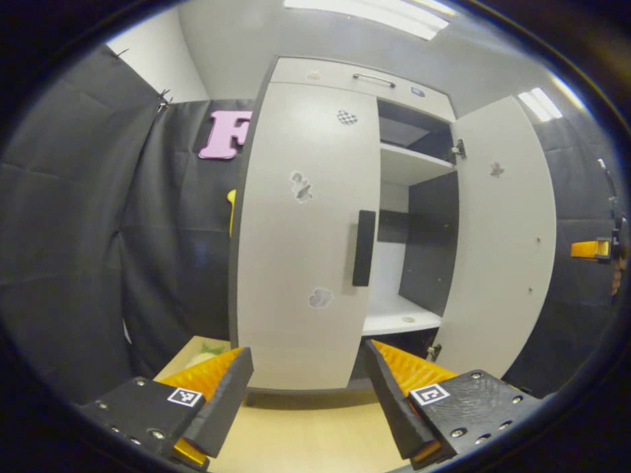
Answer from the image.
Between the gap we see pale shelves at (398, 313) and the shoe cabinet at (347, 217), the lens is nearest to the shoe cabinet.
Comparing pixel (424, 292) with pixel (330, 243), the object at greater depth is pixel (424, 292).
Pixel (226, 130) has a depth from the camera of 99.2 centimetres.
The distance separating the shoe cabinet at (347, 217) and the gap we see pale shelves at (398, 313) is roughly 39.2 centimetres.
